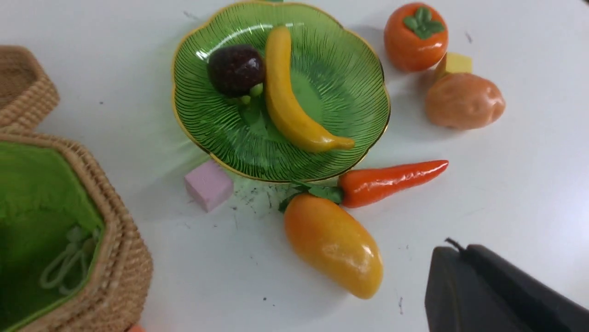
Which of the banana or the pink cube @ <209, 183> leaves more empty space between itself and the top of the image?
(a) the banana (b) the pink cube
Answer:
b
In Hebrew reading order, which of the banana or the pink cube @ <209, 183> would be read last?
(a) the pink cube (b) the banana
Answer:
a
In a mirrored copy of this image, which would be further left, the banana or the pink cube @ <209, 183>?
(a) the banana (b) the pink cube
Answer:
a
